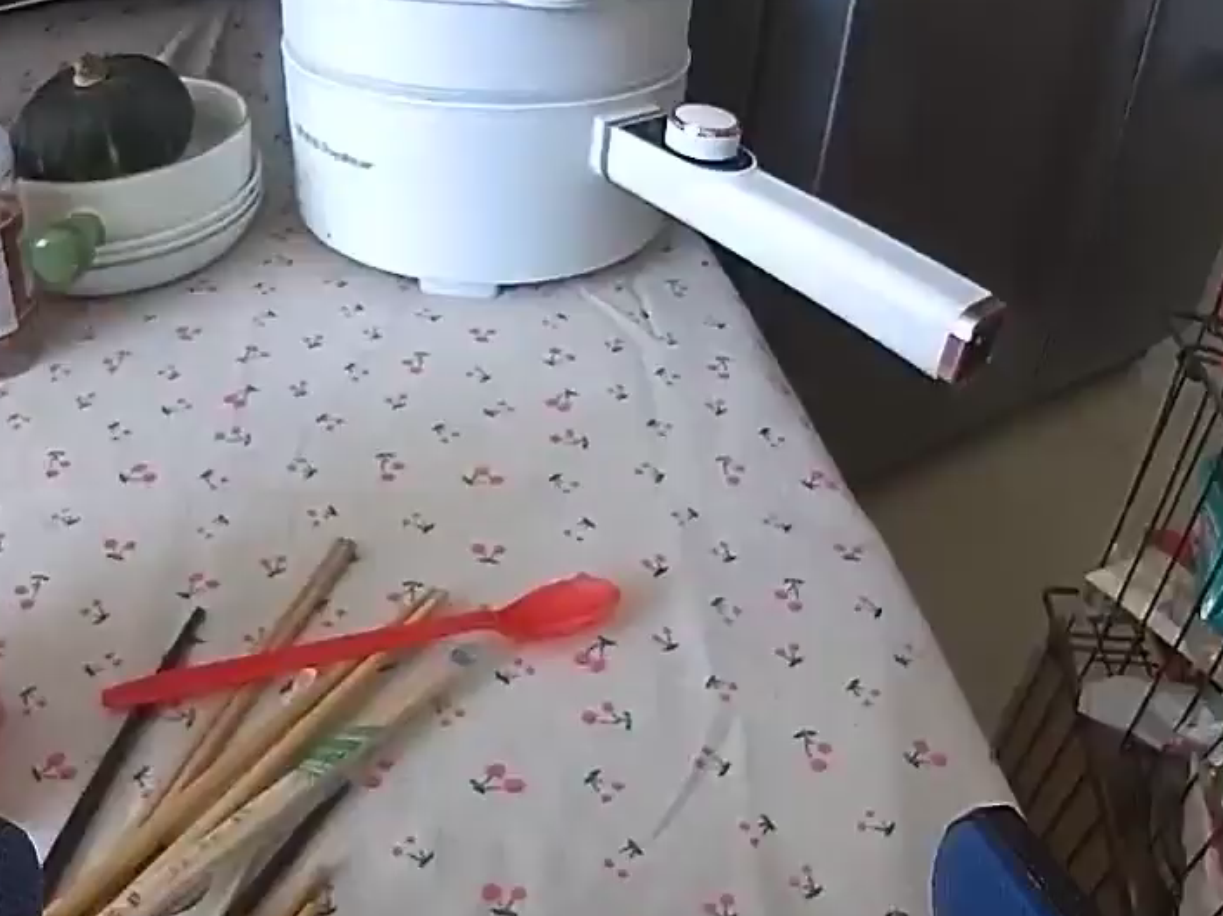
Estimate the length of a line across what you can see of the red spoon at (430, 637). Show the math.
True size ≈ 18.7 cm
Opposite edges: (114, 709), (620, 595)
Size in the image = √((620 − 114)² + (709 − 595)²) = 519 px
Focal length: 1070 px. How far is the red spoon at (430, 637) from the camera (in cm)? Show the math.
Depth = focal length × true size ÷ size in the image = 1070 × 18.7 ÷ 519 = 38.6 cm
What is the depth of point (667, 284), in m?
0.58
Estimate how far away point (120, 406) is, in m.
0.48
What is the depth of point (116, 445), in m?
0.46
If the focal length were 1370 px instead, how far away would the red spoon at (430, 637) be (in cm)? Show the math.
Depth = focal length × true size ÷ size in the image = 1370 × 18.7 ÷ 519 = 49.4 cm
